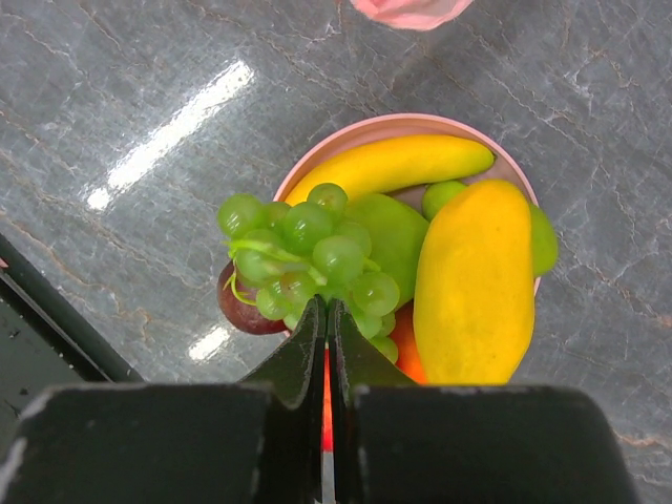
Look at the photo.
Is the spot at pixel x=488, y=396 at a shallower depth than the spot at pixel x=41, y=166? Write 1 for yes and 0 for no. 1
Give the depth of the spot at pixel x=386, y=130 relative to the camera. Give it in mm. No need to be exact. It's about 270 millimeters away.
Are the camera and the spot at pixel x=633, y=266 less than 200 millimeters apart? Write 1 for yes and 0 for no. 0
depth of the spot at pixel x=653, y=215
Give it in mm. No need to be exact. 313 millimeters from the camera.
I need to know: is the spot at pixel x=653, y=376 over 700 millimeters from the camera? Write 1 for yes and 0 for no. 0
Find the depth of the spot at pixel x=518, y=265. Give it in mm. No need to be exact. The depth is 195 millimeters.
